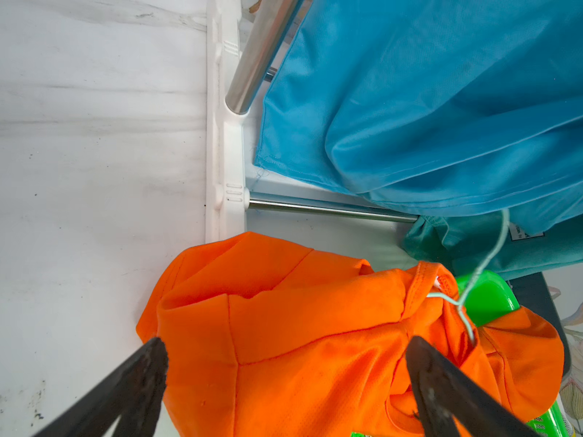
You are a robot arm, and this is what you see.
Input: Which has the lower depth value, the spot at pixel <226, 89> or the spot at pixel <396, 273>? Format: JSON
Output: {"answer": "spot at pixel <396, 273>"}
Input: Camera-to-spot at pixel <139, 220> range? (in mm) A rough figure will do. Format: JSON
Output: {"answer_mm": 207}
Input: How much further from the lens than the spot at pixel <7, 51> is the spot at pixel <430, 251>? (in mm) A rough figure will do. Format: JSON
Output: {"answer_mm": 175}
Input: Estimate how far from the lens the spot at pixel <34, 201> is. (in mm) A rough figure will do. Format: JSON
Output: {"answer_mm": 176}
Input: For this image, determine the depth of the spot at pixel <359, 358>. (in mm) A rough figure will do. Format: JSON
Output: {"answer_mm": 150}
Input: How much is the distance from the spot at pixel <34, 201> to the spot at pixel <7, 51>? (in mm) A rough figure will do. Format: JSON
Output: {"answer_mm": 122}
